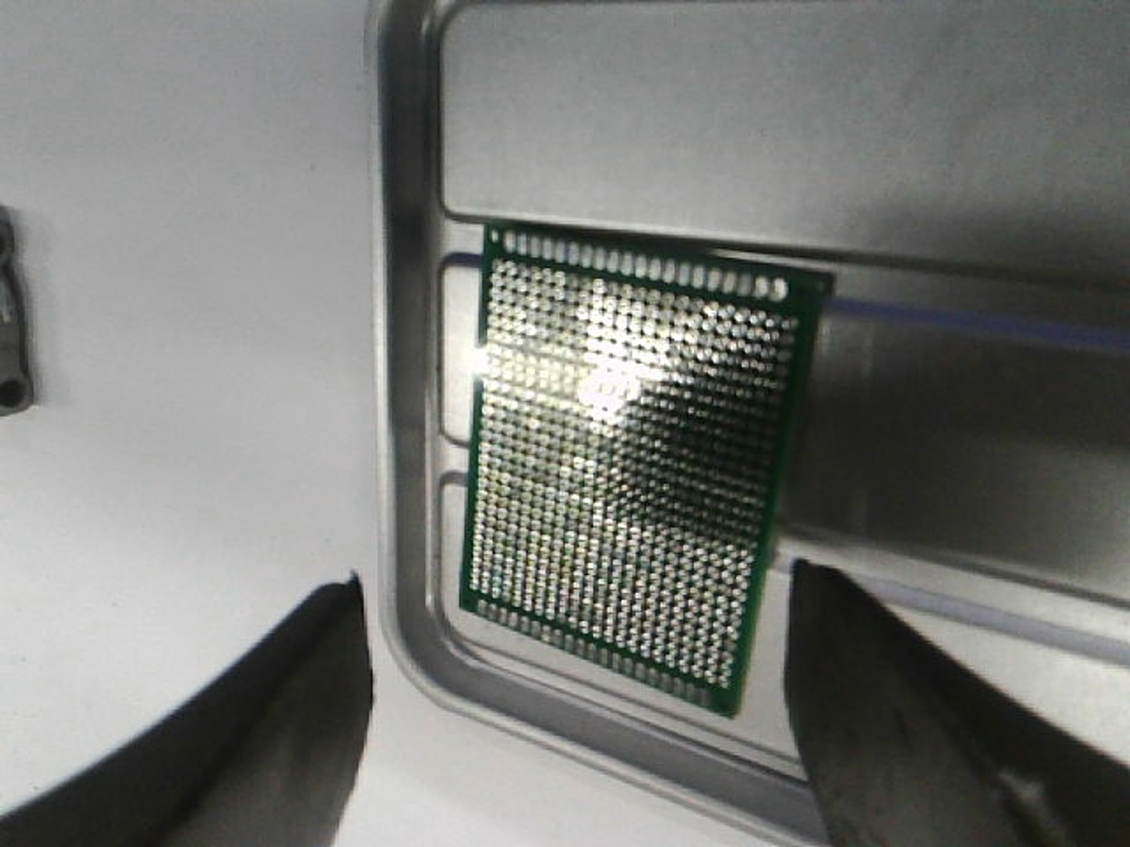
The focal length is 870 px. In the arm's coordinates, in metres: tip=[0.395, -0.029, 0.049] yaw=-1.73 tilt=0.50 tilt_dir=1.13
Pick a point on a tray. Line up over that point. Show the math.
Tray: pixel (401, 530)
Going straight down, the gripper lands at: (686, 538)
Error right in the picture ≈ -0.062 m
Error up in the picture ≈ -0.008 m
Picture right, in the arm's axes = (cos(yaw), sin(yaw)) = (cos(-1.73), sin(-1.73)) = (-0.159, -0.987)
Picture up, in the arm's axes = (-sin(yaw), cos(yaw)) = (0.987, -0.159)
Move = error right × picture right + error up × picture up = -0.062 × (-0.159, -0.987) + (-0.008) × (0.987, -0.159) = (0.002, 0.062) m
Target = tip + move = (0.395, -0.029) + (0.002, 0.062) = (0.397, 0.033) m
Distance to move = √(0.002² + 0.062²) = 0.062 m
Lined up before the move (within 0.02 m)? 0.062 ≥ 0.02, so no
